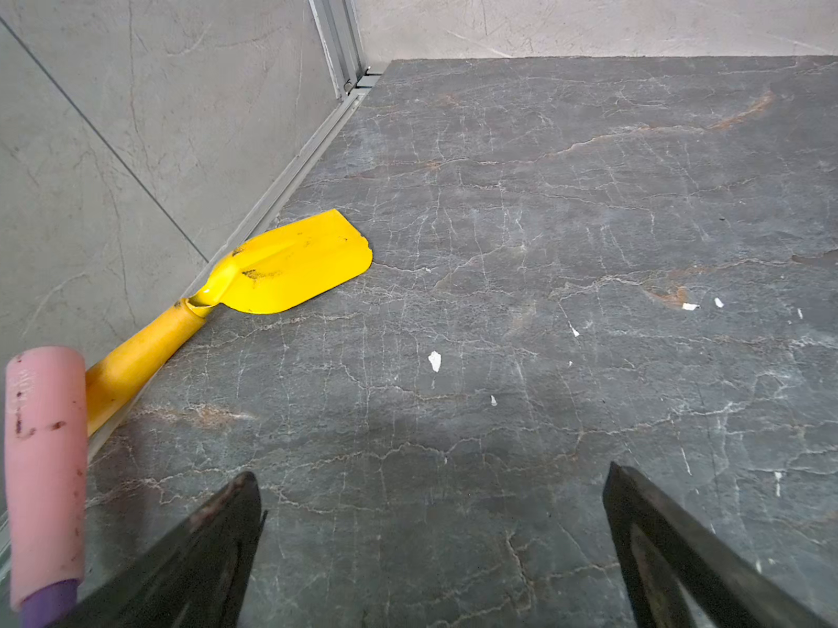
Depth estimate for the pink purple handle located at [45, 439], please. ~13.9 cm
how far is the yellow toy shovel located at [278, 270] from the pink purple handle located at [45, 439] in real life ~11.1 cm
